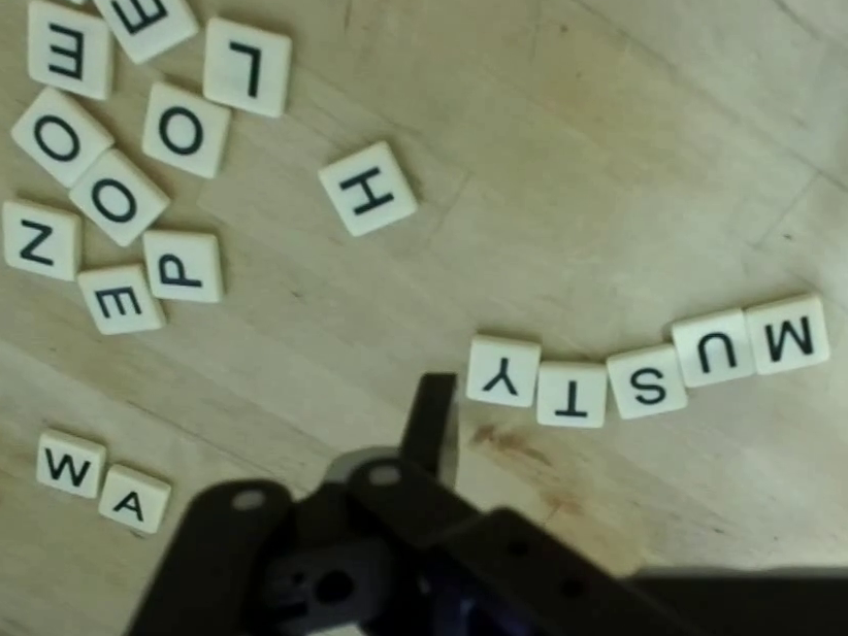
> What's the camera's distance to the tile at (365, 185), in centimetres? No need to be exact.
About 19 cm.
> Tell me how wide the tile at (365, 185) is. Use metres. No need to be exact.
roughly 0.02 m
